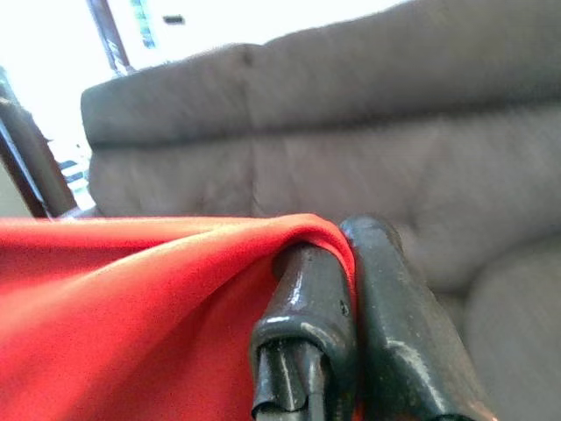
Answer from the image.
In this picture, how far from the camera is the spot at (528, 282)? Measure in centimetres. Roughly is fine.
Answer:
49 cm.
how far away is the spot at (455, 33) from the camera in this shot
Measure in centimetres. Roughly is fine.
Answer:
53 cm.
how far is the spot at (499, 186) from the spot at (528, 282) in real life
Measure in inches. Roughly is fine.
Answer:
6 in.
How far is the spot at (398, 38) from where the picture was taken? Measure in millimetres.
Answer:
571 mm.
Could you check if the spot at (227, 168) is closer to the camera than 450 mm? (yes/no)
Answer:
No.
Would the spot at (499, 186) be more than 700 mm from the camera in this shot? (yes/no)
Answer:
No.
